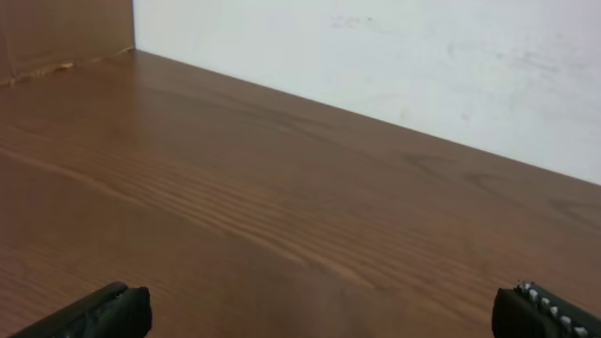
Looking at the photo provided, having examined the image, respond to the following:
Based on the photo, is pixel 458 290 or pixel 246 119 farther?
pixel 246 119

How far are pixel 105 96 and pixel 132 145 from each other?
13.7 cm

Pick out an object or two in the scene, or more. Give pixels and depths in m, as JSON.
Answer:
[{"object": "brown side panel", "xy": [23, 8], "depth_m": 0.521}]

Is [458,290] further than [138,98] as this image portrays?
No

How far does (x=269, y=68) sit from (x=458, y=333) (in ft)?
1.615

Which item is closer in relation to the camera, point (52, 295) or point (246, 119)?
point (52, 295)

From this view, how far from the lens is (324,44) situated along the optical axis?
59.7cm

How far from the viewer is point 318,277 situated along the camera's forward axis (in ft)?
1.047

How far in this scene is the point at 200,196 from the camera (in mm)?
387

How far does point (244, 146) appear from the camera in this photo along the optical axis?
481mm

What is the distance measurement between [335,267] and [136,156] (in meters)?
0.248

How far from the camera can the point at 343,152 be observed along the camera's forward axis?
508mm

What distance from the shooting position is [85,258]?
0.302 metres

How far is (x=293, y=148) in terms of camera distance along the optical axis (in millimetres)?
497

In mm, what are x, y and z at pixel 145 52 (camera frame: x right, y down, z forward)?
(-274, -206, 703)

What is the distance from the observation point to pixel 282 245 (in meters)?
0.344

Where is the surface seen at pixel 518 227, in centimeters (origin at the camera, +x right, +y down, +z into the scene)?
(24.7, 6.7, 42.2)

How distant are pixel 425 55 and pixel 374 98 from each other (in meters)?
0.100
